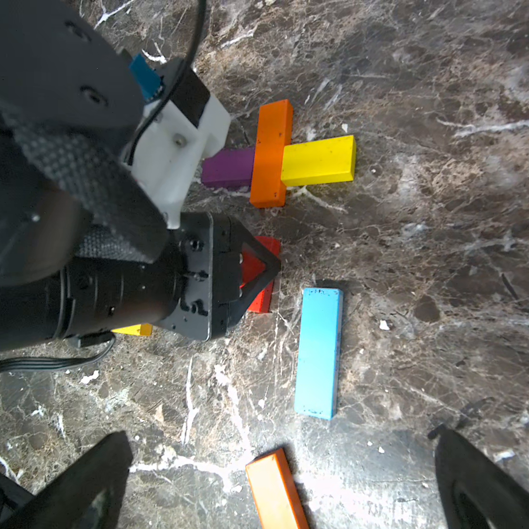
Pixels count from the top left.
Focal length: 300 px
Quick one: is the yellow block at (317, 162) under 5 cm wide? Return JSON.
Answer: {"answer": true}
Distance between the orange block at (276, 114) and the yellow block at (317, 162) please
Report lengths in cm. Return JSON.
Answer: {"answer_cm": 6.6}
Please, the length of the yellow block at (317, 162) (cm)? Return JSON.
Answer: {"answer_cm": 6.1}
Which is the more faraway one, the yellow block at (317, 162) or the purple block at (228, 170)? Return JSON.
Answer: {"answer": "purple block"}
